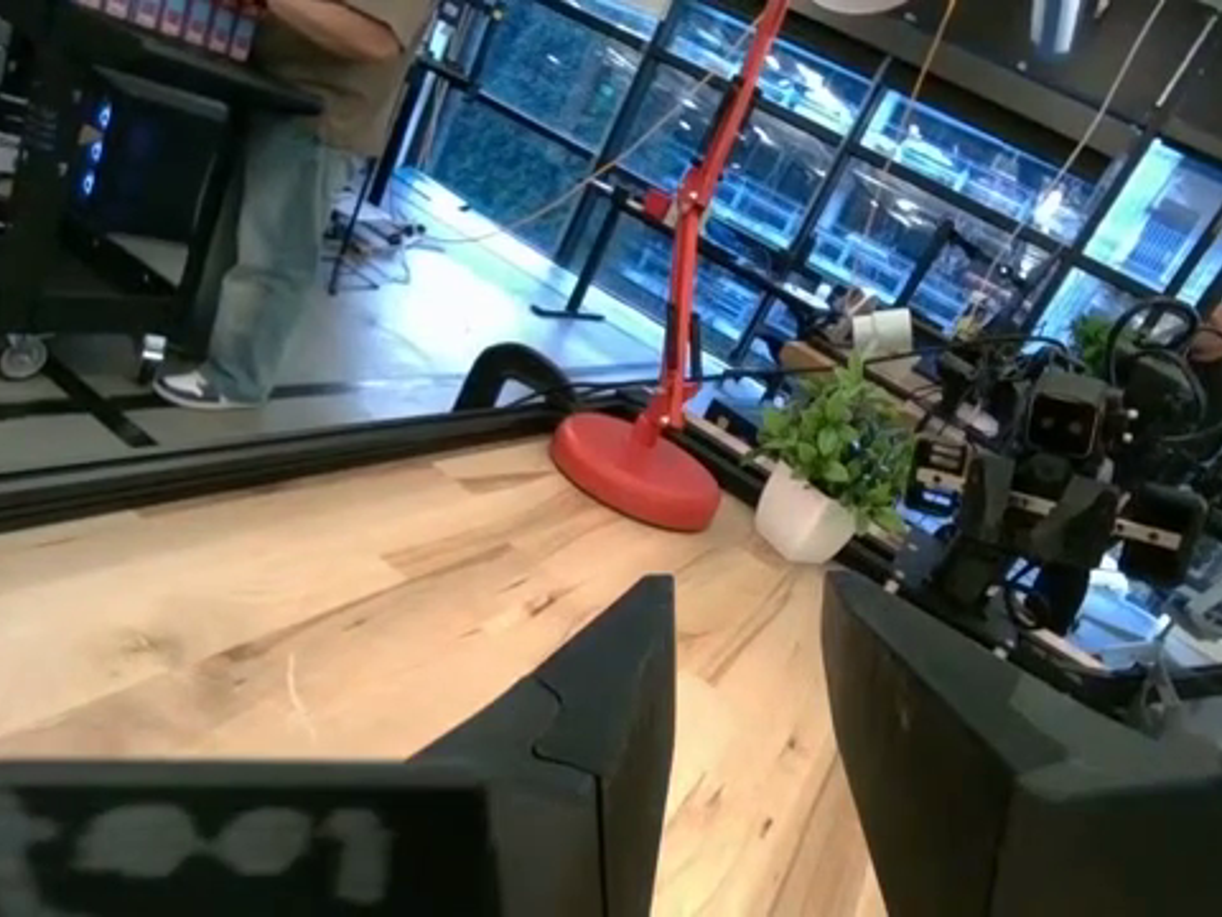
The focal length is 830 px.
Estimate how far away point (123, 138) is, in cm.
276.4
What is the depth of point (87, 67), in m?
1.634
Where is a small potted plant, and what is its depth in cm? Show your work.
Location: (838, 441)
Endpoints: (835, 370), (835, 554)
Size in the image = 554 − 370 = 184 px
True size ≈ 15.6 cm
Distance from the camera = focal length × true size ÷ size in the image = 830 × 15.6 ÷ 184 = 70.4 cm
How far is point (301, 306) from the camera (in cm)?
224.2
